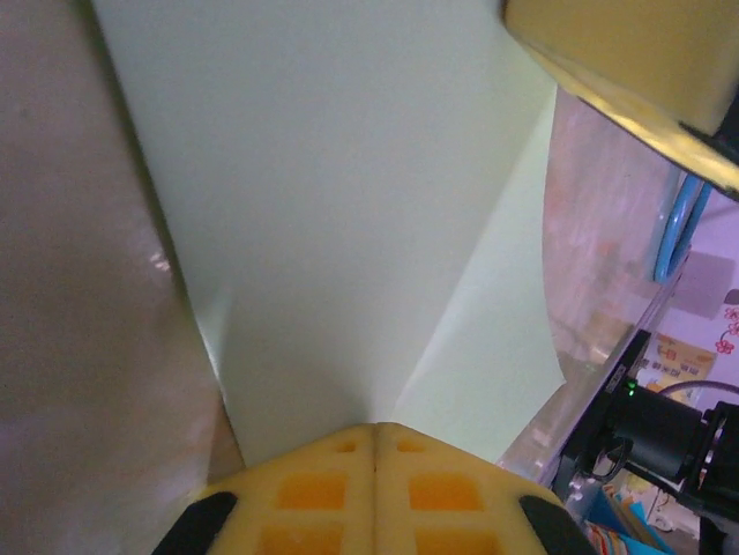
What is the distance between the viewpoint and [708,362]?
50.9 cm

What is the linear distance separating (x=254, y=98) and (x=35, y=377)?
0.116 ft

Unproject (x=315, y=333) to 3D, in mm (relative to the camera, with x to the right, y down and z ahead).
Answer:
(-8, 9, 72)

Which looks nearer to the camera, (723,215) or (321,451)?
(321,451)

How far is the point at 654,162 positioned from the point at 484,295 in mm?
172

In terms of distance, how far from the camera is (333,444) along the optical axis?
8.0cm

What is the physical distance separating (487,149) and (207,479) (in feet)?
0.260

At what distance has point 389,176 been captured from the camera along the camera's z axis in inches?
2.88

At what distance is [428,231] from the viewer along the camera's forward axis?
0.088 metres

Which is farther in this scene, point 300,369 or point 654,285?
point 654,285

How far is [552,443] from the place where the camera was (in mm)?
280

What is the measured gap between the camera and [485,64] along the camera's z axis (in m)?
0.083

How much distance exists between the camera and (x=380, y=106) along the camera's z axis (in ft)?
0.216

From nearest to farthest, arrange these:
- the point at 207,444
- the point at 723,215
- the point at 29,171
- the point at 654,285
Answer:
the point at 29,171, the point at 207,444, the point at 654,285, the point at 723,215

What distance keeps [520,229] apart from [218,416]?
92mm

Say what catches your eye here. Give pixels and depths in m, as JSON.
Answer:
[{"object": "sheet", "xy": [336, 230], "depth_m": 0.068}]

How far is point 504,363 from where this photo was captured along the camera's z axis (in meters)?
0.150

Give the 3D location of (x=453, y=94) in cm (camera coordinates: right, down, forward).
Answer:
(1.5, -3.2, 7.9)
